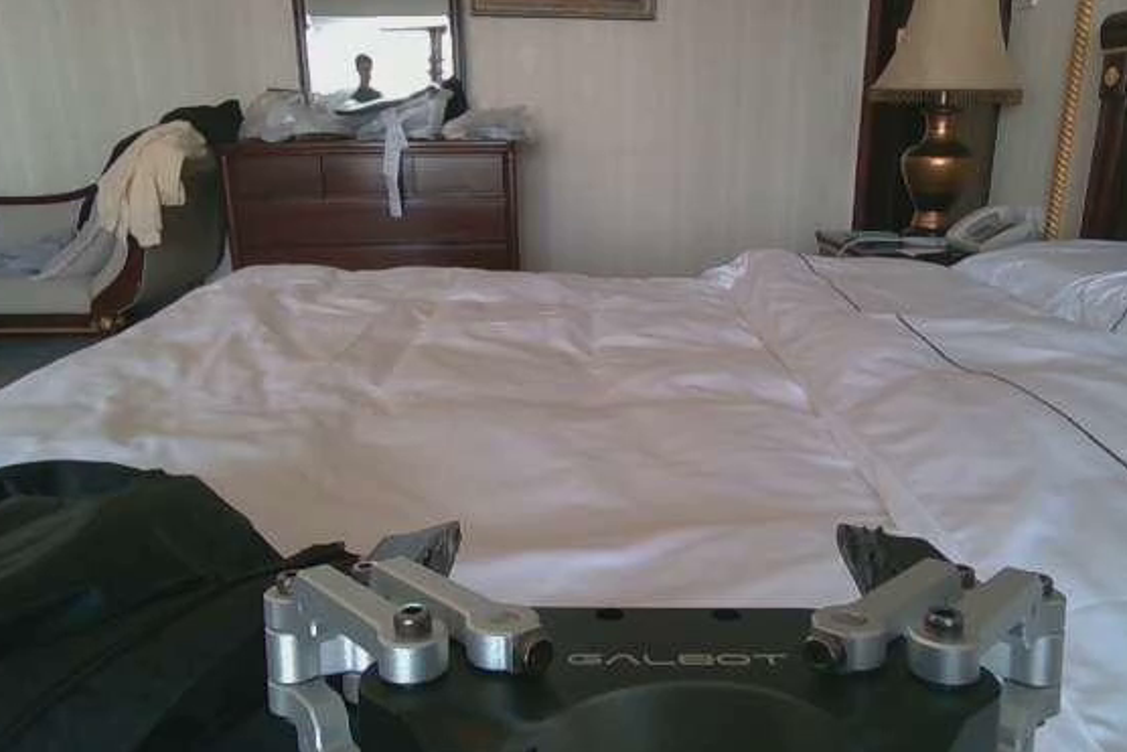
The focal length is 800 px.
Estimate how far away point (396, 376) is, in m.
1.072
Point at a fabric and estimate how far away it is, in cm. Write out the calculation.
Position in the image: (144, 183)
Edges: (116, 232), (182, 123)
Size in the image = sqrt((182 - 116)^2 + (232 - 123)^2) = 127 px
True size ≈ 46.7 cm
Distance from the camera = focal length * true size / size in the image = 800 * 46.7 / 127 = 294.2 cm
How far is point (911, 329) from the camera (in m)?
1.070
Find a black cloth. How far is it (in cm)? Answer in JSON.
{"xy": [118, 578], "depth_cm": 35.5}
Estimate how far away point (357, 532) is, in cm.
68.2
